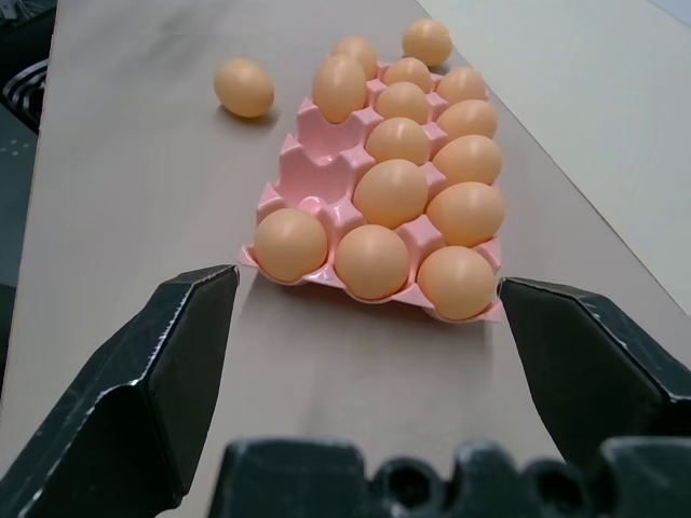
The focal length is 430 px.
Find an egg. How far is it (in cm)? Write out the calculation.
Location: (243, 85)
Edges: (214, 87), (273, 87)
Size in the image = 273 - 214 = 59 px
Actual size ≈ 4.2 cm
Distance = focal length · actual size / size in the image = 430 · 4.2 / 59 = 30.6 cm
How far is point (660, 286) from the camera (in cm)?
26.8
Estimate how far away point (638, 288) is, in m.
0.264
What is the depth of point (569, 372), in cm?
7.6
